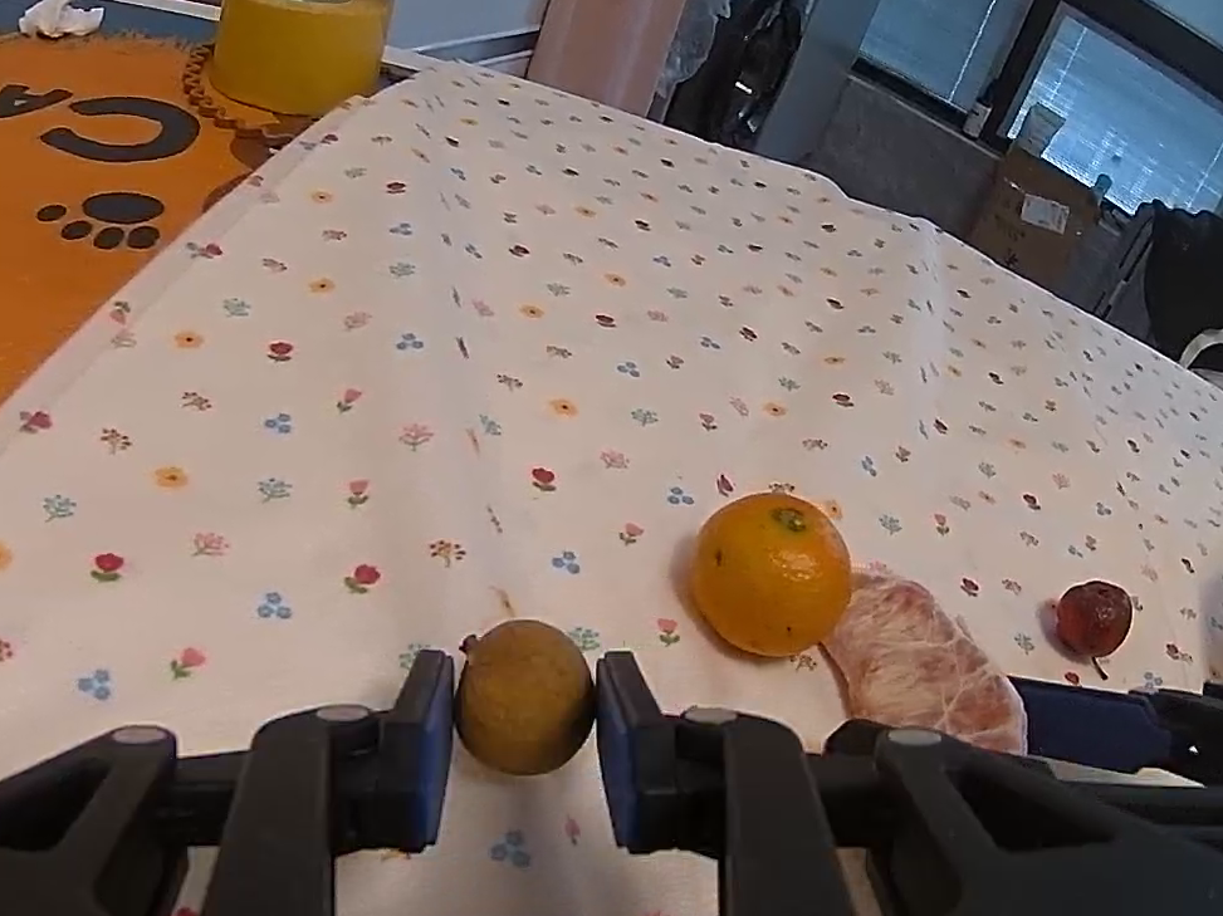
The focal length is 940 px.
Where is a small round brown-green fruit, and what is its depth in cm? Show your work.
Location: (526, 686)
Opposite edges: (525, 620), (525, 775)
Apparent size = 775 − 620 = 155 px
Real size ≈ 2.5 cm
Depth = focal length × real size / apparent size = 940 × 2.5 / 155 = 15.2 cm
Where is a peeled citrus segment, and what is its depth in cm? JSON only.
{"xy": [923, 682], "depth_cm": 21.1}
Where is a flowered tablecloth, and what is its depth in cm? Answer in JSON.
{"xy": [412, 316], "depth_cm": 25.9}
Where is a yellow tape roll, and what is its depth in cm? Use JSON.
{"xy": [304, 37], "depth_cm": 36.9}
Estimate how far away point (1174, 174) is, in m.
2.220
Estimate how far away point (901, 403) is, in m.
0.327
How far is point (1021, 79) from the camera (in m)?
2.338
